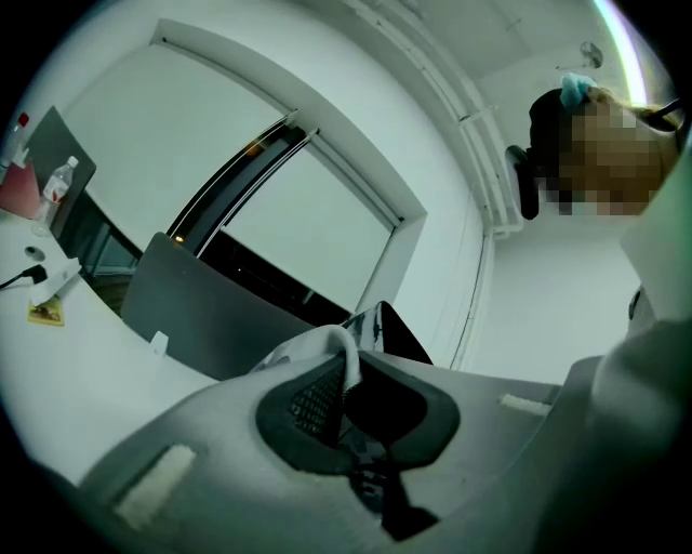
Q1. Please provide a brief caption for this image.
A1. Fisheye view of a desk, blinds and a person

Q2. What's the difference between how far the spot at pixel <308, 271> is and how far the spot at pixel <203, 251> is from the camera?
A2. By about 21.4 centimeters.

Q3. Find the distance between the spot at pixel <421, 158> and the camera.
A3. The spot at pixel <421, 158> sits about 82.5 centimeters away.

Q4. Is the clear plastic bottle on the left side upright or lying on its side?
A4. The bottle is standing upright.

Q5. What's the depth of the spot at pixel <260, 137> in this frame?
A5. 51.4 centimeters.

Q6. Estimate how far from the lens the grey divider panel at <205, 315> is.
A6. Depth: 29.0 centimeters.

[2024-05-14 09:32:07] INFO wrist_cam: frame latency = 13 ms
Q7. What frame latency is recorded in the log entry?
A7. The recorded frame latency is 13 ms.

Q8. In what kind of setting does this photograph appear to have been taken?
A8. It appears to have been taken indoors, in an office-like room with white walls.

